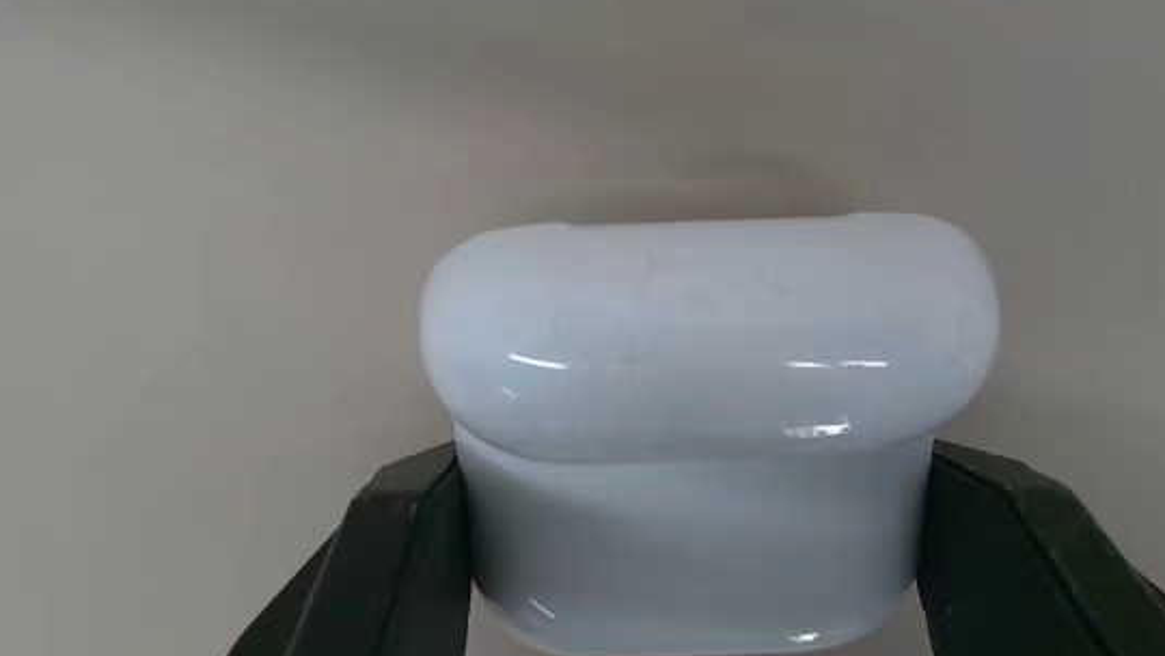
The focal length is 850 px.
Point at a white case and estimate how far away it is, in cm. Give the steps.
Position in the image: (702, 430)
Edges: (459, 446), (935, 430)
Apparent size = √((935 - 459)² + (446 - 430)²) = 476 px
True size ≈ 4.6 cm
Distance = focal length · true size / apparent size = 850 · 4.6 / 476 = 8.2 cm
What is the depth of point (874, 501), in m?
0.084
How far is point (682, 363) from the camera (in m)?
0.075
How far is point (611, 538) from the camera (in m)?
0.086
